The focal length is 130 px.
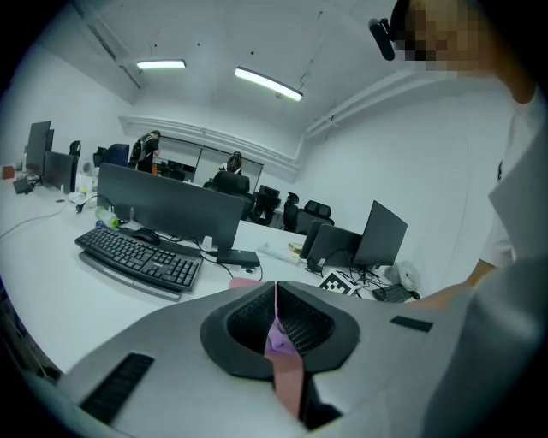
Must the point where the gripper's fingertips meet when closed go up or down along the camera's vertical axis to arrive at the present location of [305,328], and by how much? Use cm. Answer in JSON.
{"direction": "down", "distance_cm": 1.9}

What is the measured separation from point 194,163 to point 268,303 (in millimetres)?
3949

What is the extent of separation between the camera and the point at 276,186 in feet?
11.731

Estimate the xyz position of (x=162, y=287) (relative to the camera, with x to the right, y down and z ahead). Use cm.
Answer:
(-27.8, 17.3, 23.8)

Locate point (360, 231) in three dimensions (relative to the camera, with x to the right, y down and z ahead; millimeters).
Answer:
(1084, 163, 1447)

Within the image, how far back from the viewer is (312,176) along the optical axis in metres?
2.847

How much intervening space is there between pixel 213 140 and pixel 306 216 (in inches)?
115.66

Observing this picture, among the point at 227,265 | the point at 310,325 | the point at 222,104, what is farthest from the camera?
the point at 222,104

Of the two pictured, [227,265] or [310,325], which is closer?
[310,325]

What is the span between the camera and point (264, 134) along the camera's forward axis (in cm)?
278.7

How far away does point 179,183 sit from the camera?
44.4 centimetres

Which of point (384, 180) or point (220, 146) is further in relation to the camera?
point (220, 146)

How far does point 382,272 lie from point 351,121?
2.600 metres

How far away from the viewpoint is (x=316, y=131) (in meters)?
2.578

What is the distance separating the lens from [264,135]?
2.795 meters

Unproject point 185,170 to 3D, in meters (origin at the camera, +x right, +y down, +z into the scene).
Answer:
(-2.417, -1.302, 2.995)

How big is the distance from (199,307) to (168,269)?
0.339 m

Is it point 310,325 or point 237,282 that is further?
point 237,282

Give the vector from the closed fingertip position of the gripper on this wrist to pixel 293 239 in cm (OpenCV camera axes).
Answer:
(15.2, 13.1, 98.0)

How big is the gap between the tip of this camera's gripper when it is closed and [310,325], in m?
0.049

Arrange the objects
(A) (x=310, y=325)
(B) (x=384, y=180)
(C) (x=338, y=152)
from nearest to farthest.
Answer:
(A) (x=310, y=325), (B) (x=384, y=180), (C) (x=338, y=152)

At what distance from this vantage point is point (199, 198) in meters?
0.480

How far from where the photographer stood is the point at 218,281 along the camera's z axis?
379 millimetres

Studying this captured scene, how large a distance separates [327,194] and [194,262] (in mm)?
2294

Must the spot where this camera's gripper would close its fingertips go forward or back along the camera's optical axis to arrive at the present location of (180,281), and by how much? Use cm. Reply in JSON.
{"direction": "forward", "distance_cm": 15.4}

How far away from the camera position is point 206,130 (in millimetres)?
2387

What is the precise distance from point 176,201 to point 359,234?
987 millimetres
